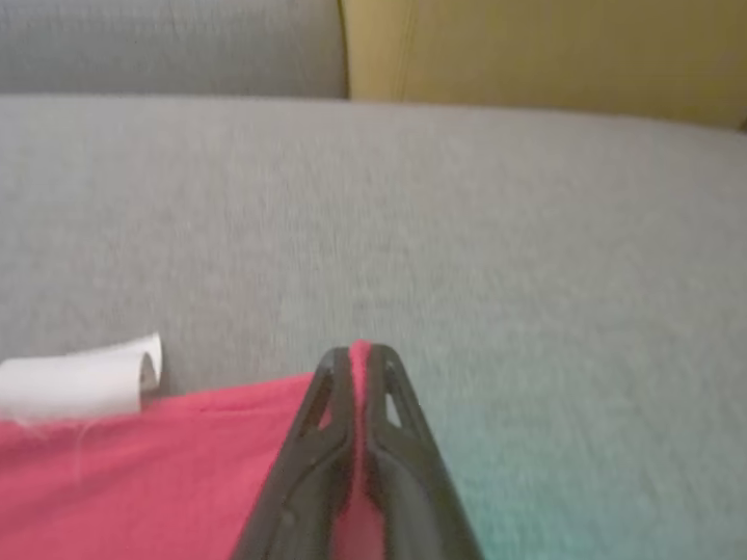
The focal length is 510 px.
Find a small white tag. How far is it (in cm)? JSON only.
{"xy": [76, 380], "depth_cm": 12.4}
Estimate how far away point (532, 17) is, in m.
0.299
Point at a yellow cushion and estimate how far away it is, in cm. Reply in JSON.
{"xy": [571, 0], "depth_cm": 29.2}
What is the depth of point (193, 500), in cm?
11.4
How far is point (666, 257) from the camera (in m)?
0.194
